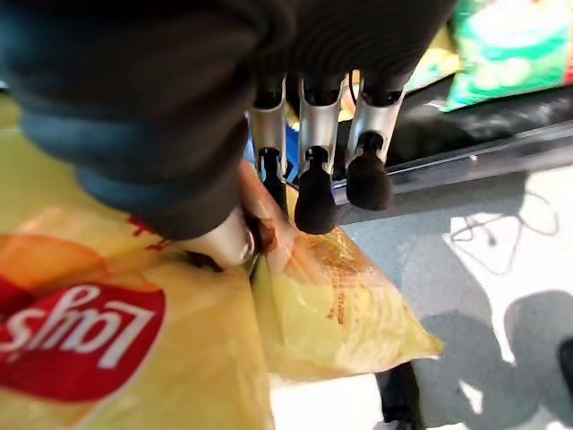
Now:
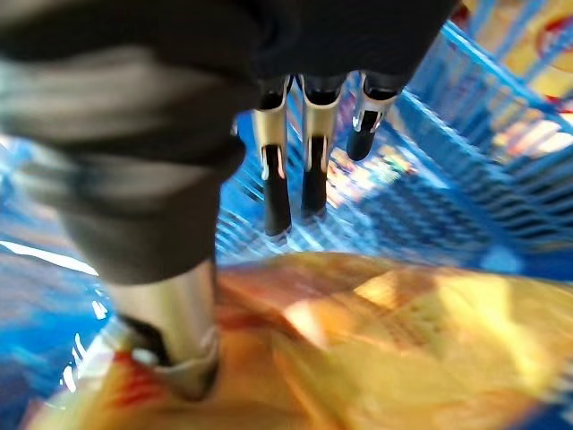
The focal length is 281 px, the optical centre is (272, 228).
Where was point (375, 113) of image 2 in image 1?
moved
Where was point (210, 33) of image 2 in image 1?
on the gripper
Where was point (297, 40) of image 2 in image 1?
on the gripper
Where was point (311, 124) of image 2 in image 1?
moved
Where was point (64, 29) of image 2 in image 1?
on the gripper
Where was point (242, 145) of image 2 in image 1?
on the gripper
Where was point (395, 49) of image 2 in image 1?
on the gripper
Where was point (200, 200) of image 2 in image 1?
on the gripper
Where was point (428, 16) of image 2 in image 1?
on the gripper
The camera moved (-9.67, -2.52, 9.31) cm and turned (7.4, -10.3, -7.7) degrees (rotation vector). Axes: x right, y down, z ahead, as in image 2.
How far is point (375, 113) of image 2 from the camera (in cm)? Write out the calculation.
In image 1: it moved, so can't triangulate
Estimated depth ≈ 13.0 cm
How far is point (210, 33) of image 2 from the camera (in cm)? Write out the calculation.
In image 1: it moves with the camera, so can't triangulate
Estimated depth ≈ 4.4 cm
